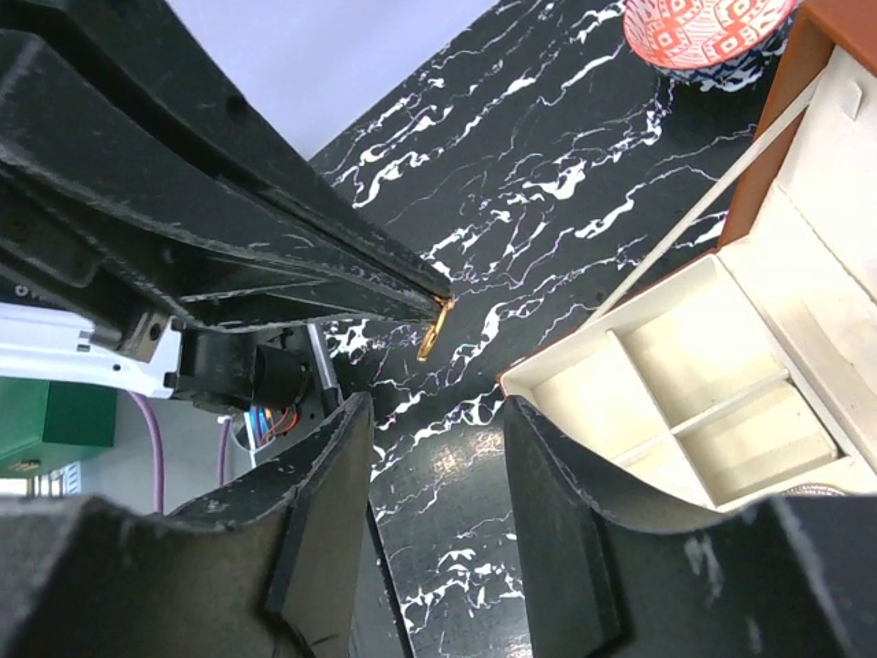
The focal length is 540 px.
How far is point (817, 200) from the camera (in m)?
0.258
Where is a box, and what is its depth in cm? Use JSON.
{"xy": [726, 384], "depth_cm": 36.5}
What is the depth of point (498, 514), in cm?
43.2
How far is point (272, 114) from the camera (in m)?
0.643
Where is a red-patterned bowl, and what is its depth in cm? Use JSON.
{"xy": [692, 40], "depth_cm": 43.0}
